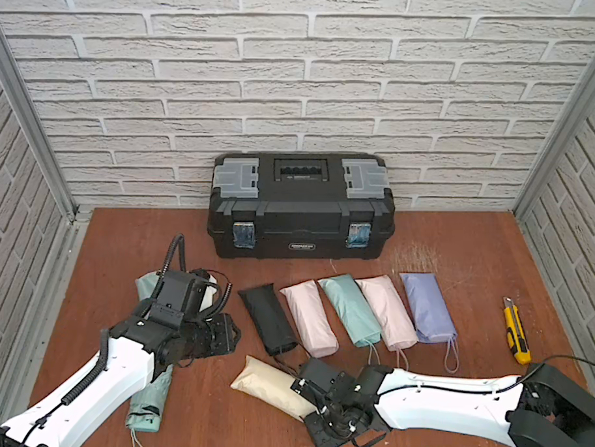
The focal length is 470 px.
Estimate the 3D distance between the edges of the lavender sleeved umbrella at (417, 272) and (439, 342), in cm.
17.1
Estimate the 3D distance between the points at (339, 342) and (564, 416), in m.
0.491
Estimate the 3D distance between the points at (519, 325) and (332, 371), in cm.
53.1
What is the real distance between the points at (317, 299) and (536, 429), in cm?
59.2
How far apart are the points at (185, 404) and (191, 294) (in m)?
0.321
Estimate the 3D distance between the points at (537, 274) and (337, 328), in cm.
55.2
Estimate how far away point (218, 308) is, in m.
0.731
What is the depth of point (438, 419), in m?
0.548
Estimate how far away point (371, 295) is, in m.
1.032
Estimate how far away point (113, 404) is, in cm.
53.4
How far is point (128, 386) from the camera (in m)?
0.559
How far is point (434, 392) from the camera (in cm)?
55.9
